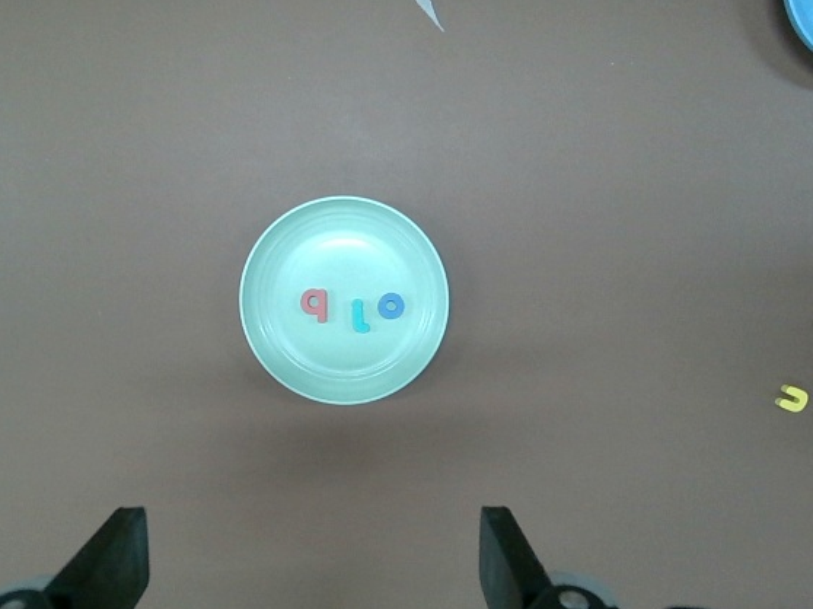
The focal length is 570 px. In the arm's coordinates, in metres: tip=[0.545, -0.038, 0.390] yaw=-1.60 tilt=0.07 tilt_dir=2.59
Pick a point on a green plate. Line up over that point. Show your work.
Green plate: at (344, 299)
Where the gripper would land: (355, 310)
Offset right in the picture ≈ -0.010 m
Offset up in the picture ≈ 0.011 m
Picture right, in the arm's axes = (cos(yaw), sin(yaw)) = (cos(-1.60), sin(-1.60)) = (-0.029, -1.000)
Picture up, in the arm's axes = (-sin(yaw), cos(yaw)) = (1.000, -0.029)
Move = offset right * picture right + offset up * picture up = -0.010 * (-0.029, -1.000) + 0.011 * (1.000, -0.029) = (0.011, 0.010) m
Goal = tip + move = (0.545, -0.038) + (0.011, 0.010) = (0.556, -0.028) m
Distance to move = sqrt(0.011^2 + 0.010^2) = 0.015 m
Lined up to begin with (within 0.02 m)? 0.015 < 0.02, so yes
